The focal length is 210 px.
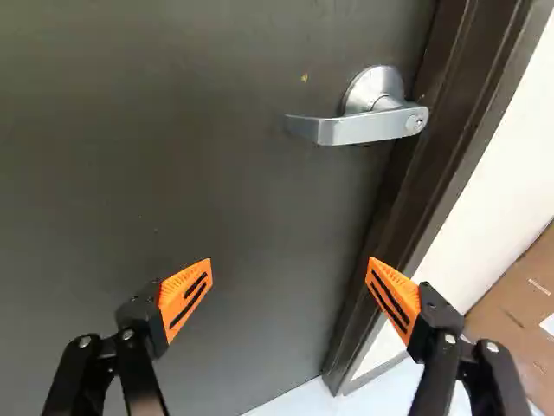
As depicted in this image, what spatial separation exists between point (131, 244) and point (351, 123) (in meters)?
0.272

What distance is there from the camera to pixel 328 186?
304 mm

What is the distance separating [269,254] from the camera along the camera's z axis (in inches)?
13.16

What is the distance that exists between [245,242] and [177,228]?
0.091m

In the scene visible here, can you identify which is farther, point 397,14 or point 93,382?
point 397,14

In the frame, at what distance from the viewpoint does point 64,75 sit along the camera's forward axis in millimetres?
151

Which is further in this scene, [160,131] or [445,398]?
[160,131]

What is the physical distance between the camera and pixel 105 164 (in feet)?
0.628

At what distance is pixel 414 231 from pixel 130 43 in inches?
15.40

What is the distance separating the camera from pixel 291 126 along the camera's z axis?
0.218 meters

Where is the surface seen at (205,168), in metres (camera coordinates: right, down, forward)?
(-0.087, -0.053, 0.226)

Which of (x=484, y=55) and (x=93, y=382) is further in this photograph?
(x=484, y=55)

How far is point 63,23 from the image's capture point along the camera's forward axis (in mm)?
135

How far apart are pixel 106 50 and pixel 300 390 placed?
1.030m

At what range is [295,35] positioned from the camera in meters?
0.190

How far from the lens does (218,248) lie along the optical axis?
0.289 meters

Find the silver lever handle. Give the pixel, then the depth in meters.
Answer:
(363, 126), 0.187 meters

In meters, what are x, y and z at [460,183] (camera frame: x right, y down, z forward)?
(0.230, -0.044, 0.266)
